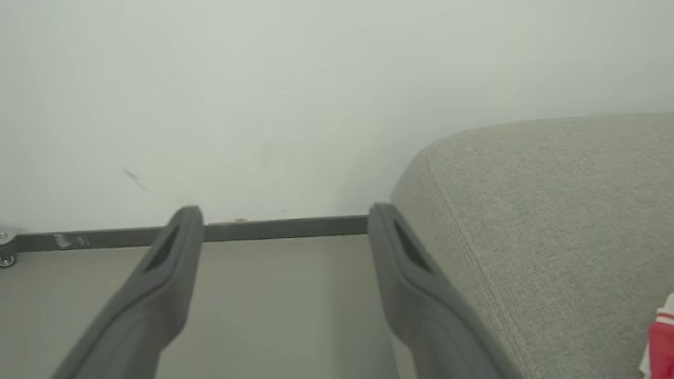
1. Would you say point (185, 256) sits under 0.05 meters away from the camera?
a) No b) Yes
a
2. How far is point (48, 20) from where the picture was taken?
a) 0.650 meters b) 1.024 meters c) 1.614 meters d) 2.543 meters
a
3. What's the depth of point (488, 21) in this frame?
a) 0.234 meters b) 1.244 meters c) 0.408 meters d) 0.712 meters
d
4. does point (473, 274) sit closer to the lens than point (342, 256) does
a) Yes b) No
a
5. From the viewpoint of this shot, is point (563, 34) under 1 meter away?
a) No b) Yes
b
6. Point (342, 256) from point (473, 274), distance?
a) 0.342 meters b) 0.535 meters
b
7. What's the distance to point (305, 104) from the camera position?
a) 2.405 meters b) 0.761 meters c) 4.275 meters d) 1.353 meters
b
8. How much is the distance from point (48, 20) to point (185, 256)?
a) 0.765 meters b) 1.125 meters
a
